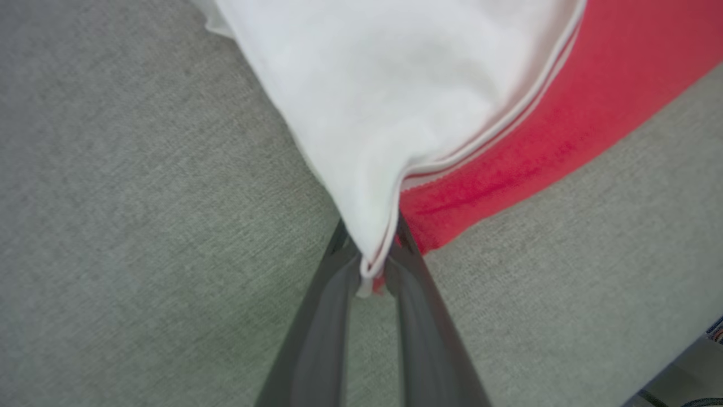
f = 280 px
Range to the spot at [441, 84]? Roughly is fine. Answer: approximately 9 cm
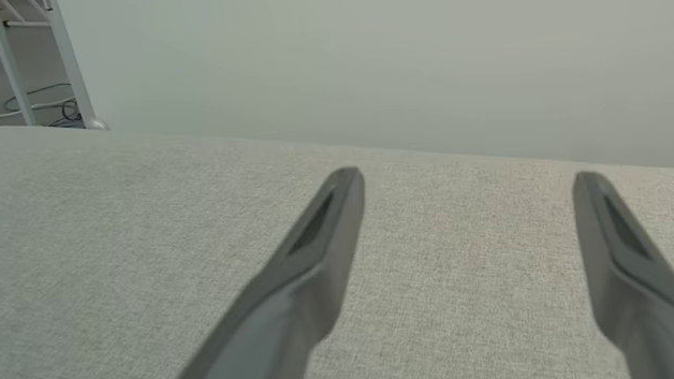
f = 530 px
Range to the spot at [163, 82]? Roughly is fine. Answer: approximately 86 cm
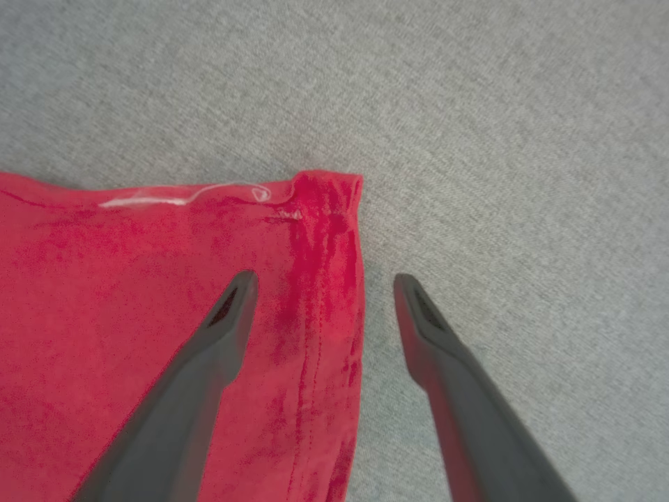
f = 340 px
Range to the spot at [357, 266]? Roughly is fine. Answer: approximately 13 cm
